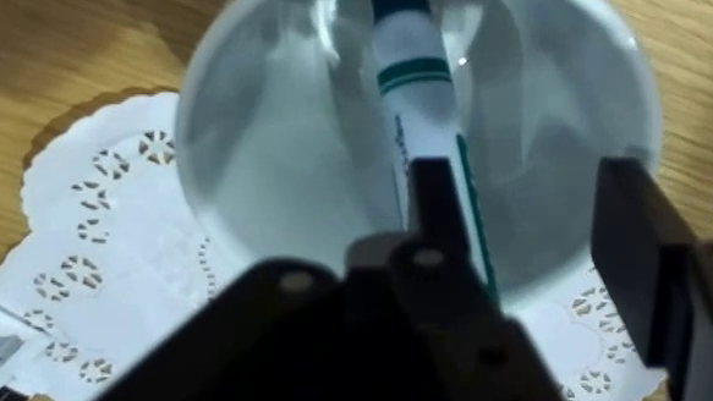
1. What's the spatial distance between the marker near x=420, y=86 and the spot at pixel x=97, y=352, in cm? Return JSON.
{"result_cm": 19.6}
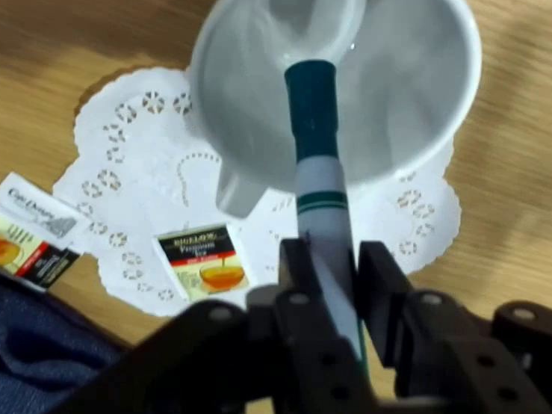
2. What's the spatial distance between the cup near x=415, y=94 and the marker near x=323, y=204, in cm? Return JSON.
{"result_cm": 5.8}
